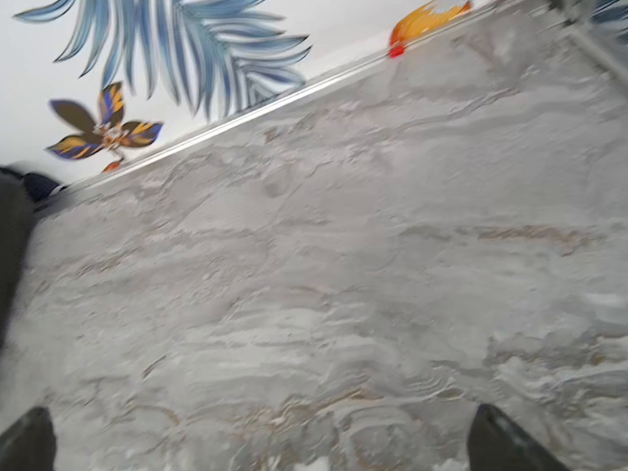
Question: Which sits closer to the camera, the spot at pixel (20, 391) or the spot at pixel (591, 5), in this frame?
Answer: The spot at pixel (20, 391), it seems.

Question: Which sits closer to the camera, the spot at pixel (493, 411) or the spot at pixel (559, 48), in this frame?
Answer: The spot at pixel (493, 411), it seems.

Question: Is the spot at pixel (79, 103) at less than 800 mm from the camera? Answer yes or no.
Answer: yes

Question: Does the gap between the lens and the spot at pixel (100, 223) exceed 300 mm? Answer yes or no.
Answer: yes

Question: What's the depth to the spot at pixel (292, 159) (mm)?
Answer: It's 426 mm away.

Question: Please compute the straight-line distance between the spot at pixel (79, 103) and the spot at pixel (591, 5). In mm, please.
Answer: approx 532 mm

